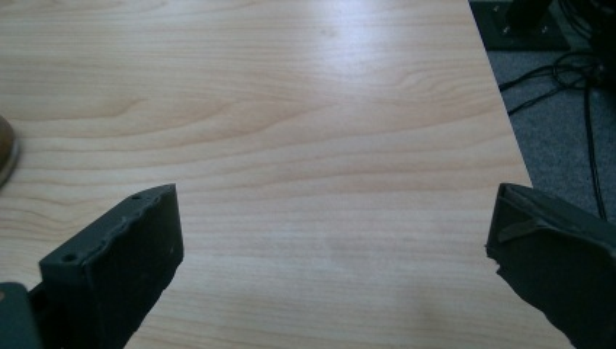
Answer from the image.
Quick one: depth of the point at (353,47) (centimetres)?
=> 19.5
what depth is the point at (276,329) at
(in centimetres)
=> 11.5
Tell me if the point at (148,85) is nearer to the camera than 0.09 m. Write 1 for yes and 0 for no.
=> 0
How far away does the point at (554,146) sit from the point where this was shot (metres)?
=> 0.987
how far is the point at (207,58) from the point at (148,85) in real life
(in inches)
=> 1.5
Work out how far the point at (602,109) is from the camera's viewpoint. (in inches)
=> 41.6
